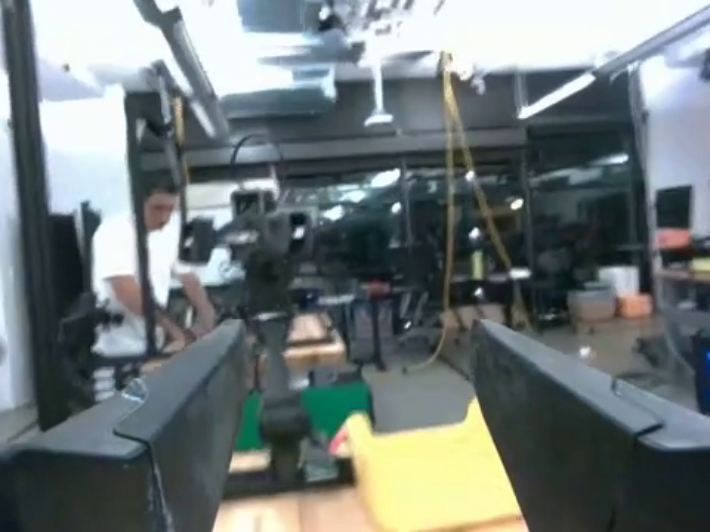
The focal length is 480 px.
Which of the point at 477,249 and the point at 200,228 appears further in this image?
the point at 477,249

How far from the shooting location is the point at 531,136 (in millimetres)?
5271

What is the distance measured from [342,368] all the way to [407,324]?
3.18 metres

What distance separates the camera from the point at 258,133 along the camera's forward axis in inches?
189.36

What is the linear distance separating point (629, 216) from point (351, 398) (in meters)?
4.54

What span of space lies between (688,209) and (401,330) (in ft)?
8.85

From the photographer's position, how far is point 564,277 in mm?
5295

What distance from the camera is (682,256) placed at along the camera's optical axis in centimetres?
402.9

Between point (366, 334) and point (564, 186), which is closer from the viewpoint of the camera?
point (366, 334)

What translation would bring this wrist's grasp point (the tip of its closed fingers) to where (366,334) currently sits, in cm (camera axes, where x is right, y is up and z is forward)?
(9.8, -67.2, 477.1)

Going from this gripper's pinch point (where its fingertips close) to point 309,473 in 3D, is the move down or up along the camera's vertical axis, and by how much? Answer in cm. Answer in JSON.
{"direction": "down", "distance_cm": 33.5}

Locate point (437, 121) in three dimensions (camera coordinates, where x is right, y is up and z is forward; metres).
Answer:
(0.849, 1.510, 5.091)

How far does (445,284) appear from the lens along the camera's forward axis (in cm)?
509.2

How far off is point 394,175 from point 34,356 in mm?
4531

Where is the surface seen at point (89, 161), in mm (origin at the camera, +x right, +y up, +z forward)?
(-2151, 845, 3753)

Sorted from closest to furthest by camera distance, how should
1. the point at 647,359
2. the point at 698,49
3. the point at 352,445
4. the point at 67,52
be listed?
the point at 352,445, the point at 67,52, the point at 647,359, the point at 698,49

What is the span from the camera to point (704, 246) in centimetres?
391.0

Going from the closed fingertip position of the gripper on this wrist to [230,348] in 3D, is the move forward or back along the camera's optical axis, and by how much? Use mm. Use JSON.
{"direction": "back", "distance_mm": 22}

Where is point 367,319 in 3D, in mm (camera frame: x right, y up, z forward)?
(116, -541, 4879)

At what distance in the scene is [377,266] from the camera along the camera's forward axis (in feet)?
16.33

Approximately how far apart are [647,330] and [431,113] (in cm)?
314.2

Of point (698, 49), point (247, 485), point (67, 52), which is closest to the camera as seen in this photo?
point (247, 485)

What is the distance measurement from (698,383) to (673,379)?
1.449 feet

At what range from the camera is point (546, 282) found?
5292 millimetres

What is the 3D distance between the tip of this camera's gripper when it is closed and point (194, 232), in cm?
53.5

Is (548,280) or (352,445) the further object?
(548,280)

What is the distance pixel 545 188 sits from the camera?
5.29 m
